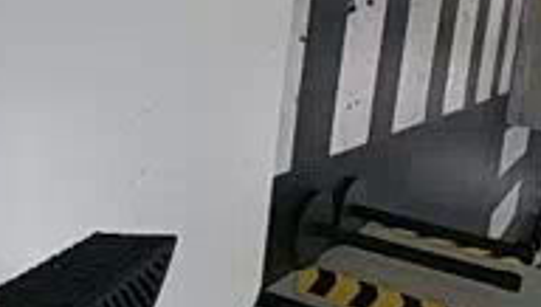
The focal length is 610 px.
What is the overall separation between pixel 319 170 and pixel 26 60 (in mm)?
2233

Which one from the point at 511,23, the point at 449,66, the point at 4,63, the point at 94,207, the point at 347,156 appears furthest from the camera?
the point at 511,23

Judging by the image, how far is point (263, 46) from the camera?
2.157 feet

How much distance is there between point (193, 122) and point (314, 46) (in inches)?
70.73

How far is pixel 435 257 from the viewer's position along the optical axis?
2.303 meters

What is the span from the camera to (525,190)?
29.358 feet

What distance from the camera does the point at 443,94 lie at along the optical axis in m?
3.970

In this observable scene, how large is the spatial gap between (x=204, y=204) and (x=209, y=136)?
0.069 m

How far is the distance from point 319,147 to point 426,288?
0.732 meters

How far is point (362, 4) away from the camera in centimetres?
259.8

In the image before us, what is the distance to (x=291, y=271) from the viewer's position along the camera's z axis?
261.7 centimetres

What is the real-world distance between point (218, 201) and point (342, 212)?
225.4 cm

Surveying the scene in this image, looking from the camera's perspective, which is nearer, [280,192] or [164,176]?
[164,176]

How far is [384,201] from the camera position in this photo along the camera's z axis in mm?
3414

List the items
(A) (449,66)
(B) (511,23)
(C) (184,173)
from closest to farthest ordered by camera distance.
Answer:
(C) (184,173) < (A) (449,66) < (B) (511,23)

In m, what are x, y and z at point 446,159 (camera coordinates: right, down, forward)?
(1.306, 0.049, 4.432)

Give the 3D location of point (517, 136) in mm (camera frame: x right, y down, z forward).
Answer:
(3025, -187, 7168)

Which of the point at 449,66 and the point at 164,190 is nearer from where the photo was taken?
the point at 164,190

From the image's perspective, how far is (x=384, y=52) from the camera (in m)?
2.928

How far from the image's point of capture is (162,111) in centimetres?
55.2

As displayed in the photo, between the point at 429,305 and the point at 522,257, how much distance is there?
571 millimetres

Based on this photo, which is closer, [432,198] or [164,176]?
[164,176]

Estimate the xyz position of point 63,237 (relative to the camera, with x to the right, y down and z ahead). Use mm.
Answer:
(-149, 61, 498)
